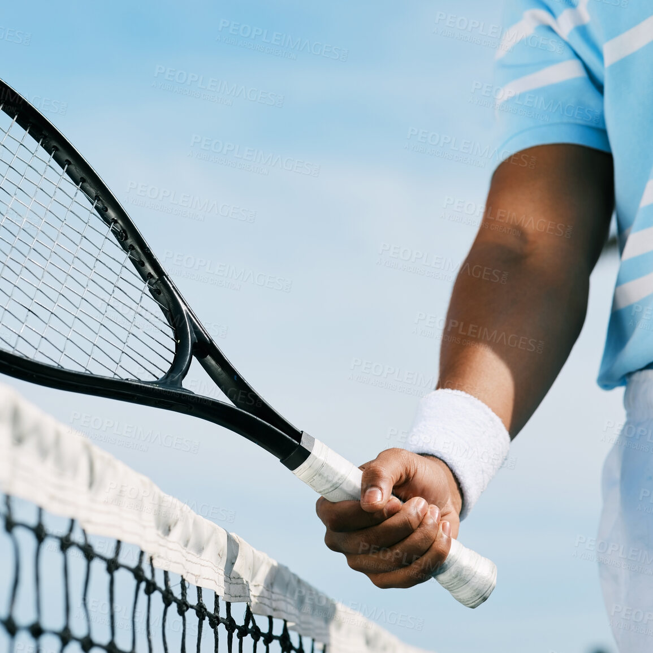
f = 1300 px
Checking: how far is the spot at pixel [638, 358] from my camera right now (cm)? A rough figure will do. approximately 87 cm
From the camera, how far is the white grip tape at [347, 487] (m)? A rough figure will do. approximately 0.94 m
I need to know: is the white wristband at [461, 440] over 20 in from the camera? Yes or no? yes
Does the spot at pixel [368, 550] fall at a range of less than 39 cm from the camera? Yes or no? no
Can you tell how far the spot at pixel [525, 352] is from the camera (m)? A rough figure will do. approximately 0.97 m
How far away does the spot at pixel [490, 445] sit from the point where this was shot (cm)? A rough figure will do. approximately 95 cm
